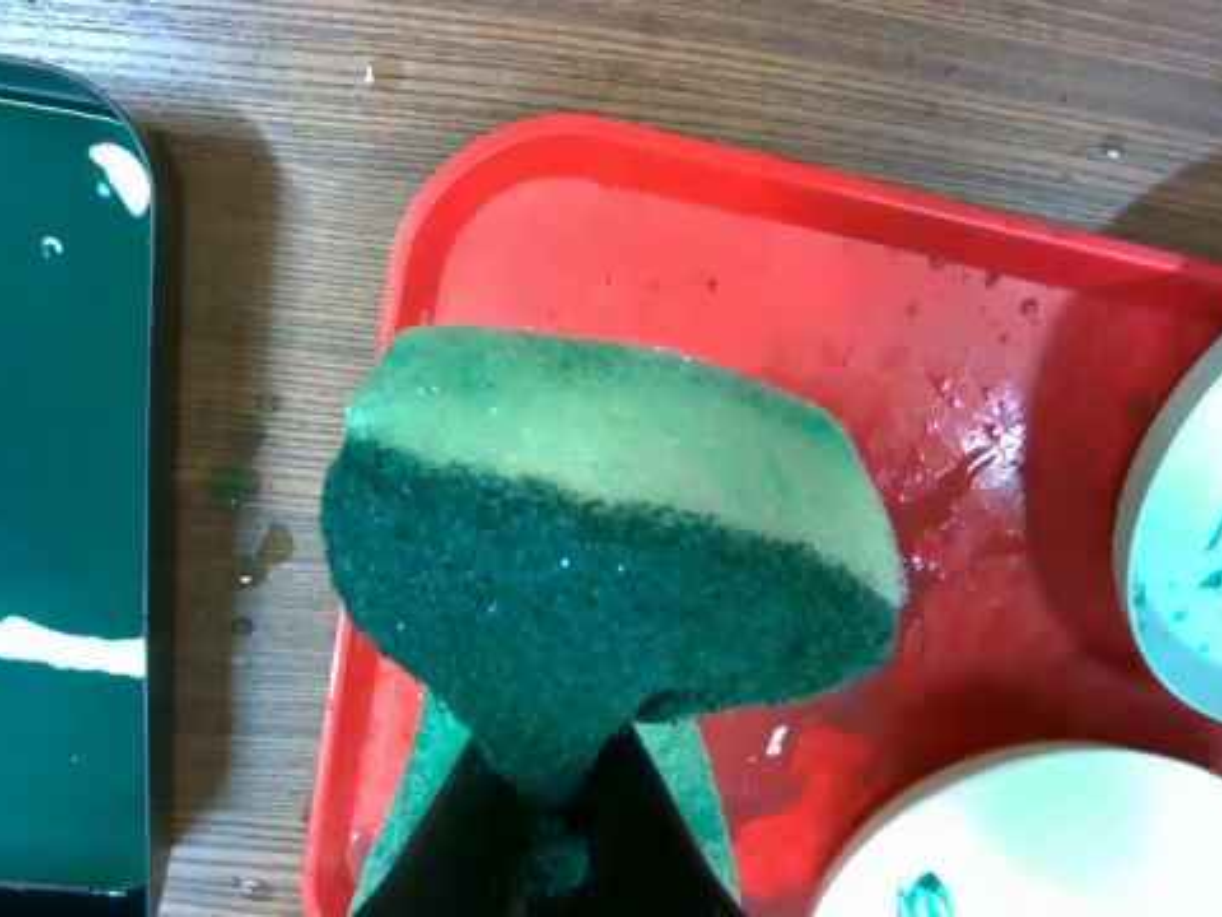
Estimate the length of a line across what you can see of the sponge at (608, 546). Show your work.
Physical size: about 3.8 cm
Edge pixels: (521, 332), (678, 716)
Apparent size = sqrt((678 - 521)^2 + (716 - 332)^2) = 415 px
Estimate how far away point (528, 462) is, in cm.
6.7
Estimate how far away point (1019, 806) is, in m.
0.288
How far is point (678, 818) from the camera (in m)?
0.068
